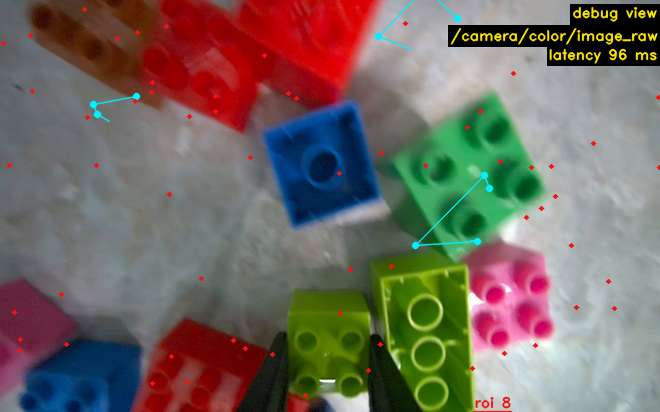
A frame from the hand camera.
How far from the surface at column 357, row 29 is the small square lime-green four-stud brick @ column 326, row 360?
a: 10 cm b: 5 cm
a: 10 cm
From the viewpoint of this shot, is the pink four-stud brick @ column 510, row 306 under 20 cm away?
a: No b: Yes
b: Yes
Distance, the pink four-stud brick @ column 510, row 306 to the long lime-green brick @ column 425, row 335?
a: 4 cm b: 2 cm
a: 4 cm
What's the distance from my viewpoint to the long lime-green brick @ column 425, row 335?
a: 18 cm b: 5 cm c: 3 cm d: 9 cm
d: 9 cm
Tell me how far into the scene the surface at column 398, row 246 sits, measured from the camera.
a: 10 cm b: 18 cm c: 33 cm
a: 10 cm
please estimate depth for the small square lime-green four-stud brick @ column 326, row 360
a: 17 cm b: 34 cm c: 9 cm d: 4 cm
c: 9 cm
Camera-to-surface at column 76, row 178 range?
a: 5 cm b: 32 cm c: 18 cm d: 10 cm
d: 10 cm
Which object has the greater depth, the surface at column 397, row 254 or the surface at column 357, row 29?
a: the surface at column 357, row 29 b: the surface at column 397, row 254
b: the surface at column 397, row 254
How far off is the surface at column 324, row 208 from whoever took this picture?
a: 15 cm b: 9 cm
b: 9 cm
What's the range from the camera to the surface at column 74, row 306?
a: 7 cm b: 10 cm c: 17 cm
b: 10 cm
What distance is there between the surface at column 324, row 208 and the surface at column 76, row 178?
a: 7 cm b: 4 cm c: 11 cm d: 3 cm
c: 11 cm
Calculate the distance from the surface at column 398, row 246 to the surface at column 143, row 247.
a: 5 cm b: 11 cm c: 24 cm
b: 11 cm
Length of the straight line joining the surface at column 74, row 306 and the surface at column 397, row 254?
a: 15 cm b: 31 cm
a: 15 cm
